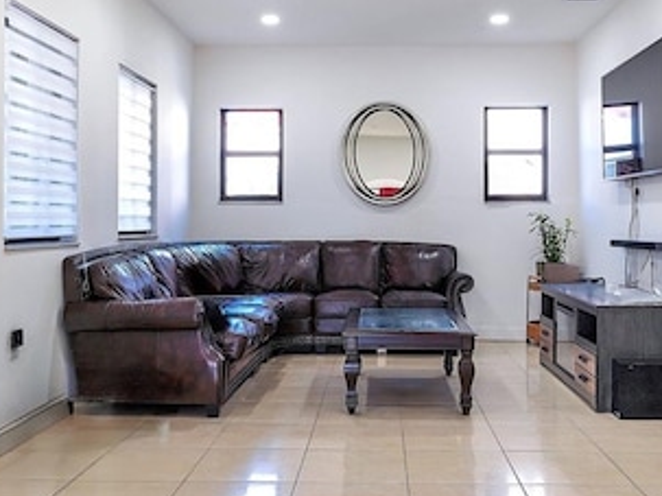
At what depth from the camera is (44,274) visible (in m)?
4.05

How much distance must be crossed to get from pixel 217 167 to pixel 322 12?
2058 mm

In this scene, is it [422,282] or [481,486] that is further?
[422,282]

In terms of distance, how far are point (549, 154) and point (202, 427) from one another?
15.3ft

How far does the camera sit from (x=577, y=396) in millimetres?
4757

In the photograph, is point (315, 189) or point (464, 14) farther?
point (315, 189)

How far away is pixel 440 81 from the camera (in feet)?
23.6

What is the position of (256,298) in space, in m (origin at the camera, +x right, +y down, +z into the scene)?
(-0.61, 0.42, 6.07)

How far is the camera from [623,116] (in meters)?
5.23

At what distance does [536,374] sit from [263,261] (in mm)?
2719

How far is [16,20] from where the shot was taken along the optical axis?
378cm

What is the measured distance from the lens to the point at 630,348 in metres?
4.34

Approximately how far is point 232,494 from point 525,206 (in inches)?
195

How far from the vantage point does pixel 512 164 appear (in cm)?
722

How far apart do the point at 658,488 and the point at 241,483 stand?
1.80 metres

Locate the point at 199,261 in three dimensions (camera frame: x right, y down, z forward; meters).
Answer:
(-1.11, 0.11, 6.21)

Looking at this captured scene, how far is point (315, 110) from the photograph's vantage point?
7.27 meters

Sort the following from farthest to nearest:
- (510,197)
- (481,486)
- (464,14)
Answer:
(510,197) > (464,14) > (481,486)

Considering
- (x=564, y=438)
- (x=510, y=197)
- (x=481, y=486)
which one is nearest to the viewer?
(x=481, y=486)

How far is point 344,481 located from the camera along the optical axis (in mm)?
3208

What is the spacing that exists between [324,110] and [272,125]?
0.55 metres

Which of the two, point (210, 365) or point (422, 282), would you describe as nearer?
point (210, 365)

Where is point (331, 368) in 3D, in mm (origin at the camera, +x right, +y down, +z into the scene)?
(6, 961, 5817)
